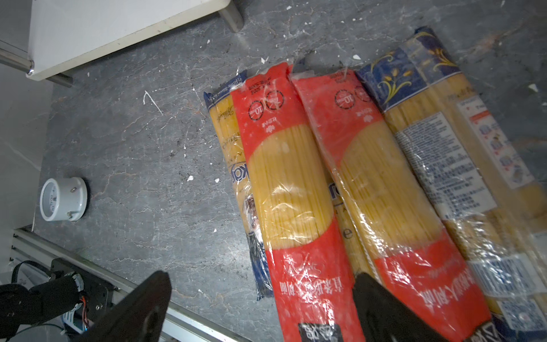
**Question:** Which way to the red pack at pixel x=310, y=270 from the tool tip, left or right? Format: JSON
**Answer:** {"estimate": "right"}

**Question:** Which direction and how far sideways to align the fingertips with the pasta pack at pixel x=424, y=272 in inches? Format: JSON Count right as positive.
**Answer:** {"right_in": 5.4}

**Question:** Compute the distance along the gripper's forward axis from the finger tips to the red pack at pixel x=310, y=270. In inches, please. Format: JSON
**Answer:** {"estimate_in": 2.3}

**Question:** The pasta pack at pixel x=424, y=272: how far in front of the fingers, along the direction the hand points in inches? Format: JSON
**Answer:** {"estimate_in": 1.7}

